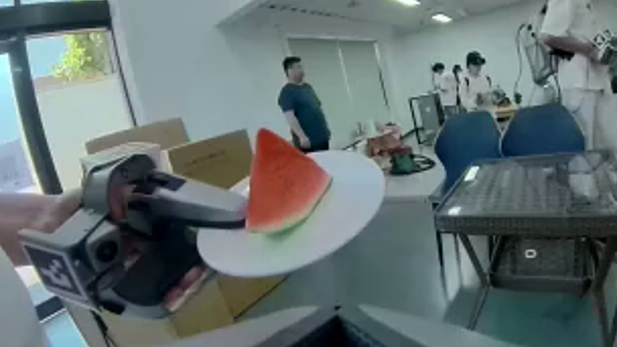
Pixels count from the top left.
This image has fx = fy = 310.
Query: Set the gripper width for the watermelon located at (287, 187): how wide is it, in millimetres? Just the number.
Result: 55
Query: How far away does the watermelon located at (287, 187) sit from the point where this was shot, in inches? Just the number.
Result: 8.4
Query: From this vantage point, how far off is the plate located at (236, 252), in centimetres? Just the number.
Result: 19.7
